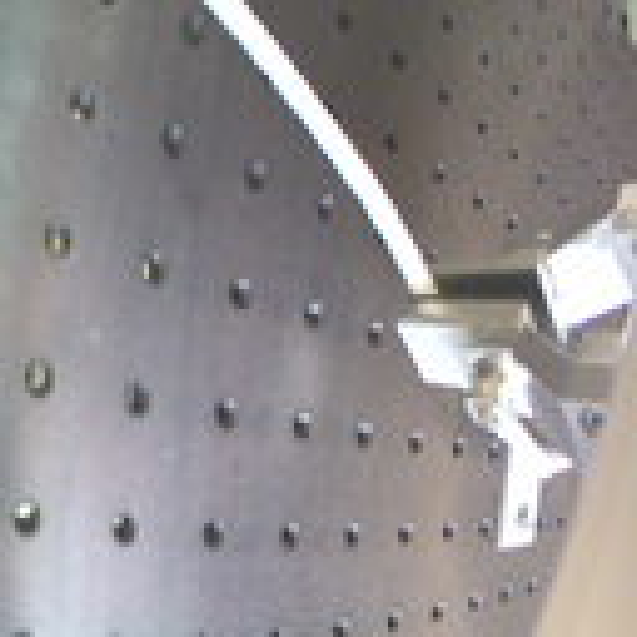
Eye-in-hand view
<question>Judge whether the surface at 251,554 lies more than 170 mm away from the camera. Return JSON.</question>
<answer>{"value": false}</answer>
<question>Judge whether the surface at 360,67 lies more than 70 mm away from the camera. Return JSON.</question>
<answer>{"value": true}</answer>
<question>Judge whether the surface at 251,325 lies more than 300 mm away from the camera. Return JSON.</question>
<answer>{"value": false}</answer>
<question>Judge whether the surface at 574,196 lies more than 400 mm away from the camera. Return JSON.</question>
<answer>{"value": false}</answer>
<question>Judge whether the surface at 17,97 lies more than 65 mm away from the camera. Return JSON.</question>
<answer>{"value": true}</answer>
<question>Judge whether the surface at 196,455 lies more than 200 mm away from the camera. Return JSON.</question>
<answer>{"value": false}</answer>
